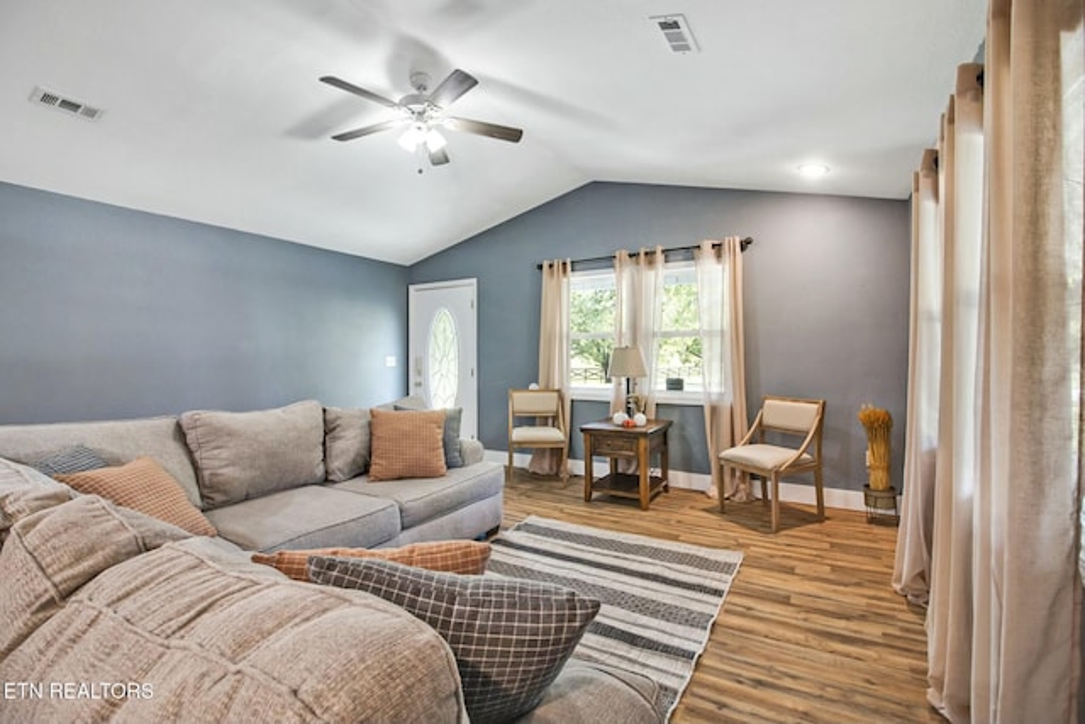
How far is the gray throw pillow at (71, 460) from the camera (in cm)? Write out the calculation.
Opposite edges: (33, 467), (102, 454)
Physical size ≈ 26.9 cm
Size in pixels = √((102 - 33)² + (467 - 454)²) = 70 px
Focal length ≈ 500 px
Depth = focal length · physical size / size in pixels = 500 · 26.9 / 70 = 192.1 cm
